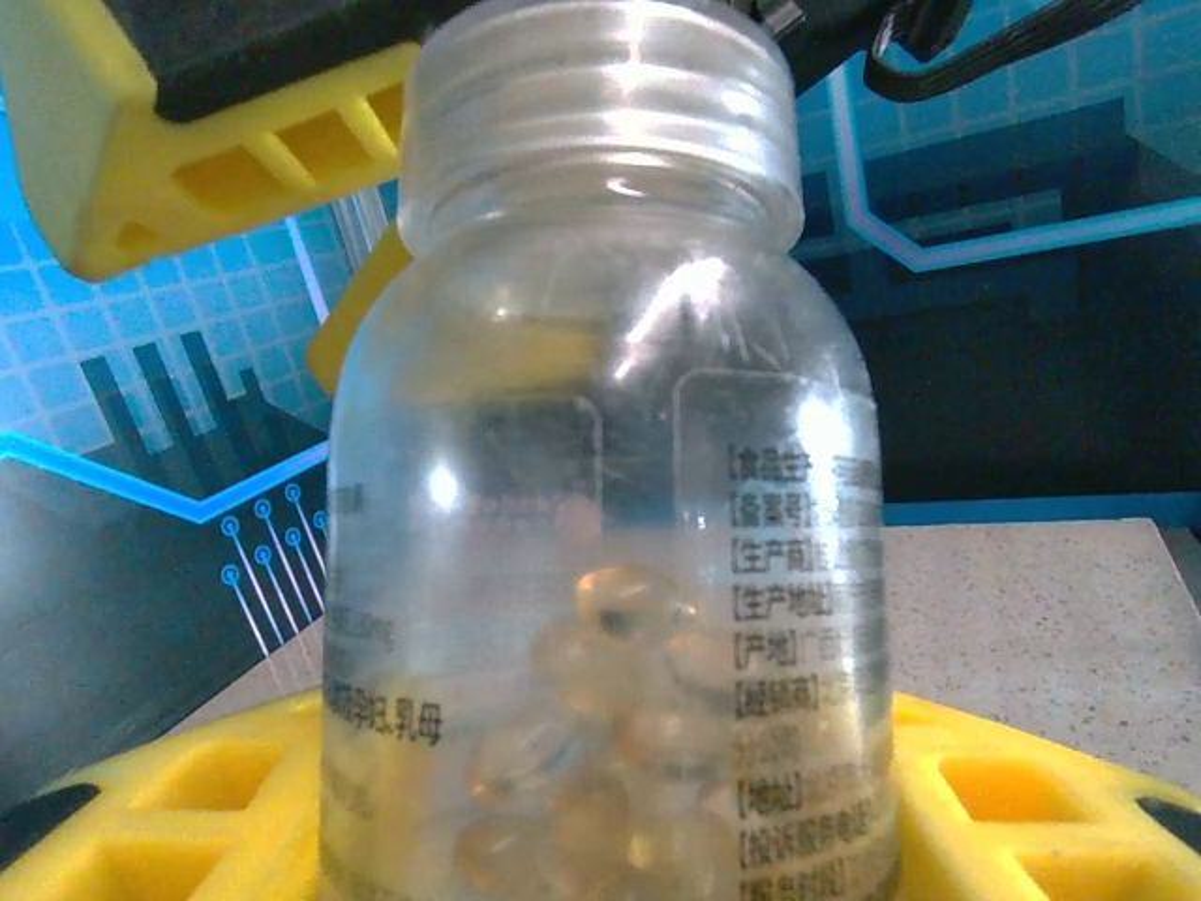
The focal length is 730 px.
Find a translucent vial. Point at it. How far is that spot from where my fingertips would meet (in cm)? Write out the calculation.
Where the fingertips would meet: at (610, 718), depth ≈ 9.3 cm
Translucent vial: at (601, 564), depth ≈ 4.7 cm
Forward = object depth − fingertip depth = 4.7 − 9.3 = -4.6 cm
Right of the fingertips ≈ -0.1 cm
Down from the fingertips ≈ -2.7 cm
Straight-line distance = √(forward² + right² + down²) = √((-4.6)² + (-0.1)² + (-2.7)²) = 5.3 cm
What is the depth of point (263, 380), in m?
0.693
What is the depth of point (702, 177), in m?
0.057
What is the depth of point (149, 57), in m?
0.064
